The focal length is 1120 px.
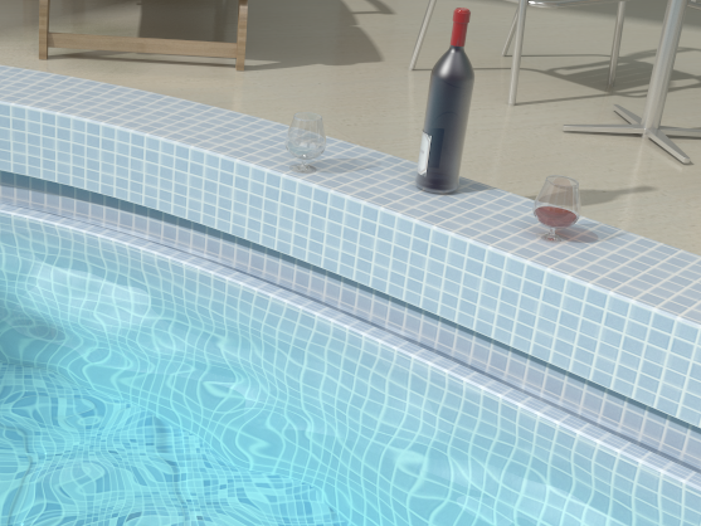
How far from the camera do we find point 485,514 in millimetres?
2122

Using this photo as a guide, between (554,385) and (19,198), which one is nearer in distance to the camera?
(554,385)

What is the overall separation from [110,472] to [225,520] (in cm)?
26

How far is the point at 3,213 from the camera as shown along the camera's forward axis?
10.4 feet

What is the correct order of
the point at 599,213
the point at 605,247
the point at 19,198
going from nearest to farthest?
the point at 605,247
the point at 599,213
the point at 19,198

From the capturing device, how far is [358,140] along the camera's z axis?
332cm

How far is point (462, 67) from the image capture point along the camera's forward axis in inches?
102

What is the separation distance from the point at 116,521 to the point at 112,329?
734 millimetres

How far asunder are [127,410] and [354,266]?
0.68 m

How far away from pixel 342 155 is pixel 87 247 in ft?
2.46

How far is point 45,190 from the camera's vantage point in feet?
10.6

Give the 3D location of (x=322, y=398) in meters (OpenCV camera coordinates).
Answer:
(-0.06, 0.29, 2.44)

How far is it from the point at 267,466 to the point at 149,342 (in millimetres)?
544

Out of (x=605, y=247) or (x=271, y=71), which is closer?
(x=605, y=247)

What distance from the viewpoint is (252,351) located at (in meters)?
2.59

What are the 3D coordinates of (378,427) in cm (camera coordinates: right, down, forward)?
(6, 34, 236)

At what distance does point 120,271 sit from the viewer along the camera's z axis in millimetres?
2910

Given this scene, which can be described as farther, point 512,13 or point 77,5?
point 512,13

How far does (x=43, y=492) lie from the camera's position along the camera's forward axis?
201 centimetres

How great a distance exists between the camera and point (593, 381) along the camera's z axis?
93.1 inches

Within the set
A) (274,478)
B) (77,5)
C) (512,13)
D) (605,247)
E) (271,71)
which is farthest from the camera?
(512,13)

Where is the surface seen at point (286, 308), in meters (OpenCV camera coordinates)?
(-0.16, 0.12, 2.82)

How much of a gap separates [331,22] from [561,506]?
3.10 metres
